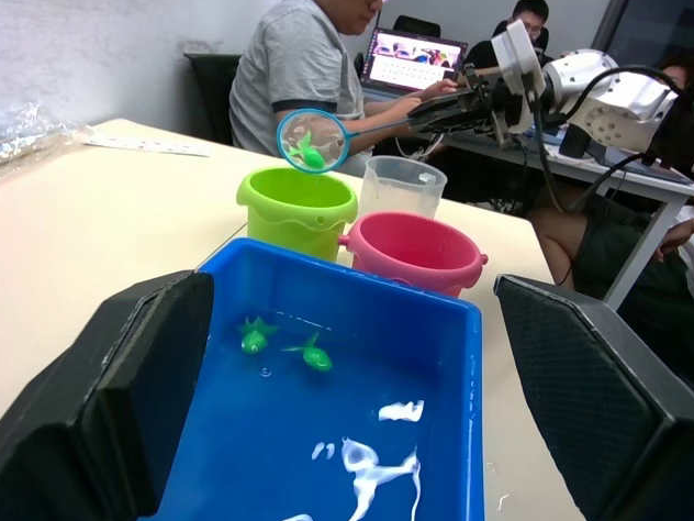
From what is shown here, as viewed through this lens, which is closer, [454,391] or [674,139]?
[454,391]

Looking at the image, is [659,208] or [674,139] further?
[659,208]

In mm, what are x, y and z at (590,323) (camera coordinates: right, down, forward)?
(38, 10, 67)

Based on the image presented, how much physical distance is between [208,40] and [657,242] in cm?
122.6

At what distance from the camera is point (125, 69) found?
789mm

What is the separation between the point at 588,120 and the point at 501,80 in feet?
0.326

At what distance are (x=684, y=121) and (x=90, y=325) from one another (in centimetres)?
43.3

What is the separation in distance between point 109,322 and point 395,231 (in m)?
0.343

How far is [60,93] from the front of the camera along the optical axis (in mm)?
665

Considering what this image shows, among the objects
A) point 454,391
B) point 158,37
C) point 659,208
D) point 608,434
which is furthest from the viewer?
point 659,208

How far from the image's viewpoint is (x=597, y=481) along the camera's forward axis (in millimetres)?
63

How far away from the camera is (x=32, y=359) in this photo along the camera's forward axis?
0.282 m

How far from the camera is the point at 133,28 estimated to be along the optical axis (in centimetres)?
78.9

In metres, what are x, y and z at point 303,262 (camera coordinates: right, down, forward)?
(-0.031, 0.001, 0.309)

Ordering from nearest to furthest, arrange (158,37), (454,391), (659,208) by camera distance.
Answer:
(454,391) < (158,37) < (659,208)

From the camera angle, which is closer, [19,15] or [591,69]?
[591,69]

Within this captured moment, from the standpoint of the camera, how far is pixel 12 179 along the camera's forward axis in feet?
1.684

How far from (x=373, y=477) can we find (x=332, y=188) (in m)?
0.266

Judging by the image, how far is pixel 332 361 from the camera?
317 mm

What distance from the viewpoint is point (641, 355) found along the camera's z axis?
6.2cm

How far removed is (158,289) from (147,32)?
934 millimetres

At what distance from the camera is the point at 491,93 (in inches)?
14.34

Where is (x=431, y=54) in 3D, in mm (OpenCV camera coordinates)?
(253, -624, 1310)
